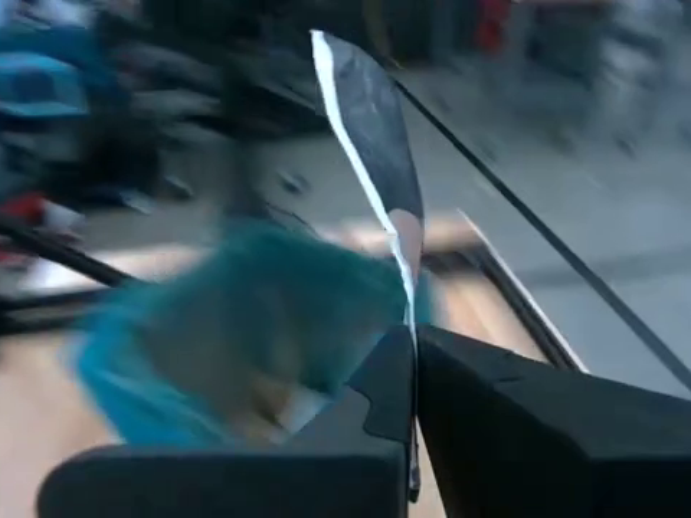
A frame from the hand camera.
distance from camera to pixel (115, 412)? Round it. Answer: 0.3 m.
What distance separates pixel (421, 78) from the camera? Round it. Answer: 4.7 m.
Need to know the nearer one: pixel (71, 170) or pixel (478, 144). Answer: Pixel (71, 170).
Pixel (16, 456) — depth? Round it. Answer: 0.5 m.
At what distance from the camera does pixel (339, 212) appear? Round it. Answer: 2.5 m.
